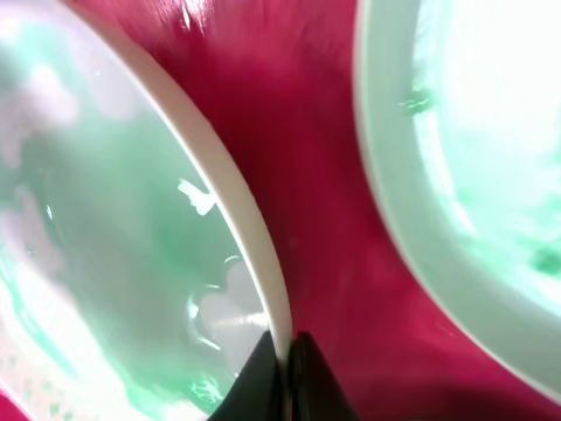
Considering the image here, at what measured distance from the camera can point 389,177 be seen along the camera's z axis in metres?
0.113

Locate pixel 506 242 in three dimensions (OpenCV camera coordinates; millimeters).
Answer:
(63, 9, 104)

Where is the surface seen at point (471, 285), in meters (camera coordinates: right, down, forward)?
(0.056, 0.022, 0.109)

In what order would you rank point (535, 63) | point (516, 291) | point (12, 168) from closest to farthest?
1. point (535, 63)
2. point (516, 291)
3. point (12, 168)

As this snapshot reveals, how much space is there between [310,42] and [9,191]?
0.377 feet

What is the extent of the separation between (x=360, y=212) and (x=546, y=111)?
0.056m

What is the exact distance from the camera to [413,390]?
0.445 feet

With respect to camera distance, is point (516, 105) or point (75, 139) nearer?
point (516, 105)

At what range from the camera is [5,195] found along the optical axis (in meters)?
0.136

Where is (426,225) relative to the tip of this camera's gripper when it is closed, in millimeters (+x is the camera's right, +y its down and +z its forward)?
(42, -30, 17)

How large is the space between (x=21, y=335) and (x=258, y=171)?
4.25 inches

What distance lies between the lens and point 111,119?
0.108 metres

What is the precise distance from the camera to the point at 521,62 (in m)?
0.085

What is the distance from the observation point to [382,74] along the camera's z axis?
0.101m

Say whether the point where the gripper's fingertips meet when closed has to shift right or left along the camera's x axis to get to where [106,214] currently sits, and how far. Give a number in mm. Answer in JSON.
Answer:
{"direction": "left", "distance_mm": 57}

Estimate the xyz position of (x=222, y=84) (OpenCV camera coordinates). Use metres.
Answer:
(-0.019, -0.042, 0.127)

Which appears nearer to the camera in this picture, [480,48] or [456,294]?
[480,48]

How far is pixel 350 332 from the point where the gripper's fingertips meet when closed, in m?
0.050

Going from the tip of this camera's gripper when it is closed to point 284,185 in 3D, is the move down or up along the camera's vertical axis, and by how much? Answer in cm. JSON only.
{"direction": "up", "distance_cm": 4.3}

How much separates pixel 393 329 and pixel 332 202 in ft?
0.162

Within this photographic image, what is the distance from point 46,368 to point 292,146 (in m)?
0.121

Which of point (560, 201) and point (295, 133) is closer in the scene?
point (560, 201)

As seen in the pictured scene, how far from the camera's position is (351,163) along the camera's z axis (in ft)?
0.392

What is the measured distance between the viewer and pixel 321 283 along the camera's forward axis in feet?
0.445

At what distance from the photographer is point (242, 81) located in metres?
0.124

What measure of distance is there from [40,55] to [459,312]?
142 mm

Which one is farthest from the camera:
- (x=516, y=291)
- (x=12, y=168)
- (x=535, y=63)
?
(x=12, y=168)
